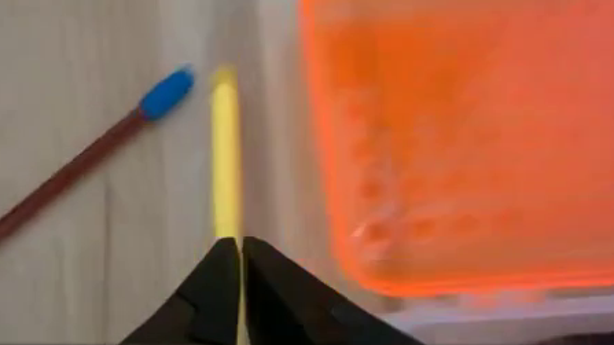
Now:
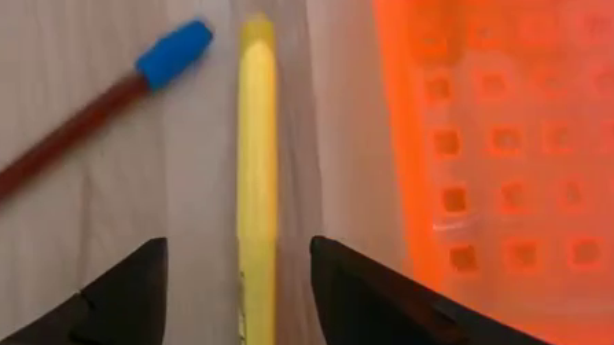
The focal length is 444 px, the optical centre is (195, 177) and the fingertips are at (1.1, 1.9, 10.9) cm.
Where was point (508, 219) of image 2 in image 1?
[408, 203]
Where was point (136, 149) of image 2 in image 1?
[143, 163]
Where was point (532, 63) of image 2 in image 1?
[422, 90]
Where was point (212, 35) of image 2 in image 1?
[192, 78]
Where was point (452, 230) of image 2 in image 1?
[368, 212]
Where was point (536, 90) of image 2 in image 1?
[426, 112]
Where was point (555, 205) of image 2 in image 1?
[442, 192]
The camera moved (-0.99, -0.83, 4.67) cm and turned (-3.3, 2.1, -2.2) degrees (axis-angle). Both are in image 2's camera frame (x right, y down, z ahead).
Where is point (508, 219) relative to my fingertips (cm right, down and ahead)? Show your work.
Same point in image 1: (408, 203)
Lens distortion: small
With the camera's turn undone = (408, 203) rotated by (3.3, -2.1, 2.2) degrees = (387, 185)
Disparity in x = 387 − 508 = -121 px
Pixels from centre = 387 − 195 = 192 px
Depth = (focal length × move right − pixels from centre × move ahead) ÷ disparity = (444 × (-0.99) − 192 × 4.67) ÷ (-121) = (-439.56 − 896.64) ÷ (-121) = -1336.2 ÷ (-121) = 11.0 cm
Right of the camera = (x − centre x) × depth ÷ focal length = (508 − 195) × 11.0 ÷ 444 = 7.8 cm
Down from the camera = (y − centre y) × depth ÷ focal length = (219 − 177) × 11.0 ÷ 444 = 1.0 cm
Offset = (right, down, depth) − fingertips = (7.8, 1.0, 11.0) − (1.1, 1.9, 10.9) = (6.7, -0.9, 0.1) cm
Would closing now pinch that exact spot? no
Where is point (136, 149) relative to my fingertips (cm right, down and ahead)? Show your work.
Same point in image 1: (143, 163)
Lens distortion: small
With the camera's turn undone = (143, 163) rotated by (3.3, -2.1, 2.2) degrees = (127, 135)
Disparity in y = 135 − 149 = -14 px
Pixels from centre = 135 − 177 = -42 px
Depth = (focal length × move down − pixels from centre × move ahead) ÷ disparity = (444 × (-0.83) − (-42) × 4.67) ÷ (-14) = (-368.52 − (-196.14)) ÷ (-14) = -172.38 ÷ (-14) = 12.3 cm
Right of the camera = (x − centre x) × depth ÷ focal length = (136 − 195) × 12.3 ÷ 444 = -1.6 cm
Down from the camera = (y − centre y) × depth ÷ focal length = (149 − 177) × 12.3 ÷ 444 = -0.8 cm
Offset = (right, down, depth) − fingertips = (-1.6, -0.8, 12.3) − (1.1, 1.9, 10.9) = (-2.7, -2.7, 1.4) cm
Would closing now pinch that exact spot? no
